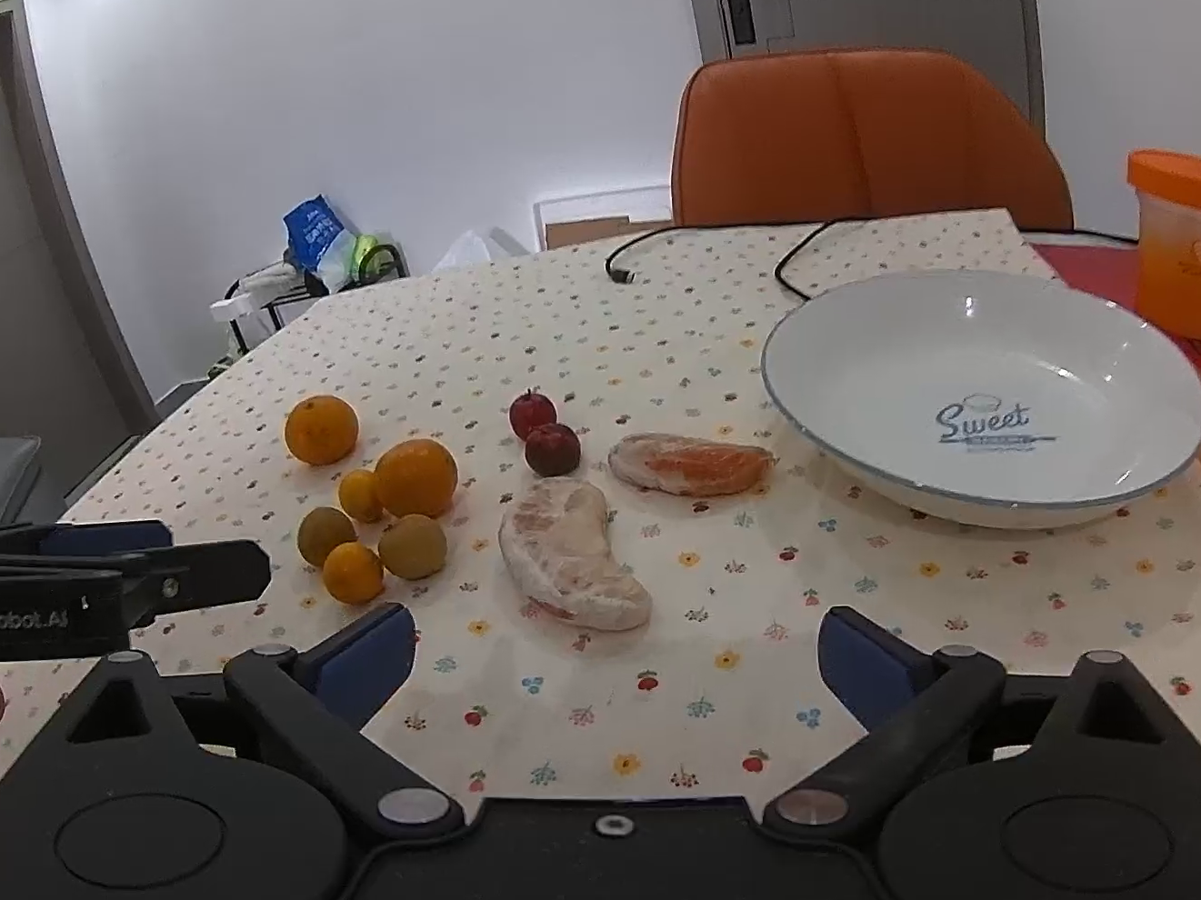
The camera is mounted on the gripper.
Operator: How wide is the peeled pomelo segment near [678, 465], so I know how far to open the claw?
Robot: 2.3 cm
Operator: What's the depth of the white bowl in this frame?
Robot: 28.9 cm
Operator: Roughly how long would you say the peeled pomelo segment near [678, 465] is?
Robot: 6.7 cm
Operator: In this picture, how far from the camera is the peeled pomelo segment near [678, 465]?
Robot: 27.7 cm
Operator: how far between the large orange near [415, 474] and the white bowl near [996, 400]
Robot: 27.3 cm
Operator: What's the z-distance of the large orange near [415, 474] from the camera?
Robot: 29.3 cm
